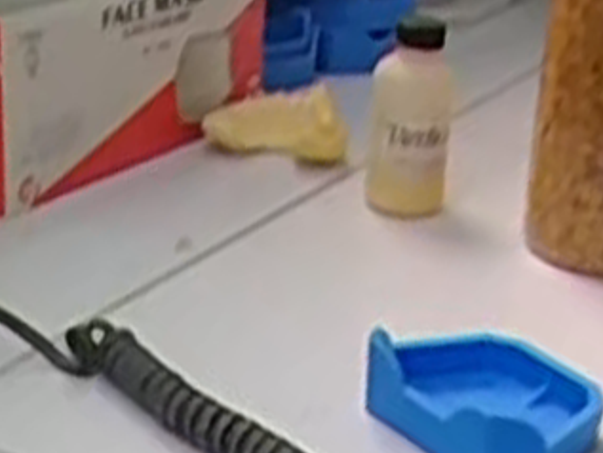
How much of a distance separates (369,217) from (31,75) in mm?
161

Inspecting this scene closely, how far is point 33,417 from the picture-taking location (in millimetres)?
522

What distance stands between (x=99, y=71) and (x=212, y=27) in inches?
3.06

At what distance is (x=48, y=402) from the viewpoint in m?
0.522

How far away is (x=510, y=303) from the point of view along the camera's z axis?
2.109 ft

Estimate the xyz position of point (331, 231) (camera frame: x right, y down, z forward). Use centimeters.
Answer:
(1.4, 0.2, 69.1)

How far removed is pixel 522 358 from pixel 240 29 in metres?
0.317

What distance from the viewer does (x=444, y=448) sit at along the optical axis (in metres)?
0.476

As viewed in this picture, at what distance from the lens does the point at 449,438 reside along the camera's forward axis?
1.552 ft

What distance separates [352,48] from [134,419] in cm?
41.5

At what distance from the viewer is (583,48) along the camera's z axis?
60.9 centimetres

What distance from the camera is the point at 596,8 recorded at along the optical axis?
603 millimetres

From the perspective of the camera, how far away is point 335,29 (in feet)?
2.848

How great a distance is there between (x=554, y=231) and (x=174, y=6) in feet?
0.686

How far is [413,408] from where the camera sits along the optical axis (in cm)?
49.1

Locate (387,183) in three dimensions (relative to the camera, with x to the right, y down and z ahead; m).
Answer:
(0.039, -0.019, 0.686)

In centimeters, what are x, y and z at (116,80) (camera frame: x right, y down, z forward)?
(-8.3, -6.5, 69.5)
